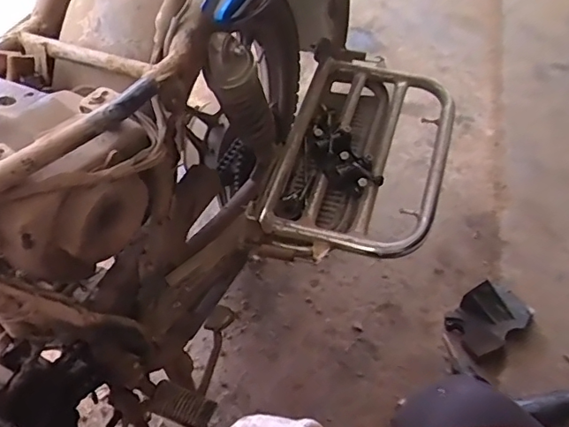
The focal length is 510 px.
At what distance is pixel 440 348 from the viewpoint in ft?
3.594

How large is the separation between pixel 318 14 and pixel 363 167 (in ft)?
1.554

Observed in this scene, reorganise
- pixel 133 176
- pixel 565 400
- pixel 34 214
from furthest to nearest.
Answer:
1. pixel 565 400
2. pixel 133 176
3. pixel 34 214

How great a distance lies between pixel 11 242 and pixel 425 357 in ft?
2.841

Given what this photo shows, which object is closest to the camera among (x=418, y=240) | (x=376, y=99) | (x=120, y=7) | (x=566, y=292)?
(x=120, y=7)

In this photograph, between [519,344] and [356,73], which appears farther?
[519,344]

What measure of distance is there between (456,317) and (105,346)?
78.9cm

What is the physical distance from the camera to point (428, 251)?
1270 millimetres

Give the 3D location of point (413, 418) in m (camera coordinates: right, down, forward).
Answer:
(0.131, 0.209, 0.522)

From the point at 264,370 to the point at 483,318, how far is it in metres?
0.477

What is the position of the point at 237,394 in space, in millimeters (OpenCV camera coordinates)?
(-90, 346, 978)

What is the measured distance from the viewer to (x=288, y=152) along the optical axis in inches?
29.55

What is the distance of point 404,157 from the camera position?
3.834ft

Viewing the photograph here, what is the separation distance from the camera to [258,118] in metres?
0.736

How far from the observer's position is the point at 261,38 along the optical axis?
3.206ft

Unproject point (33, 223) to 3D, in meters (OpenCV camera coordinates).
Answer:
(-0.223, 0.009, 0.455)

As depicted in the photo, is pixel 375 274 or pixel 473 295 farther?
pixel 375 274

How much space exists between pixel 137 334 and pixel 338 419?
0.541m

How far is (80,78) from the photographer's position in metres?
0.601

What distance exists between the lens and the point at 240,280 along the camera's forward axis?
3.787ft

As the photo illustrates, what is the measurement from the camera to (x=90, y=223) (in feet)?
1.645

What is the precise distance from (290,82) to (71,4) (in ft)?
1.874

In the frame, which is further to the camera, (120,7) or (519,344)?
(519,344)
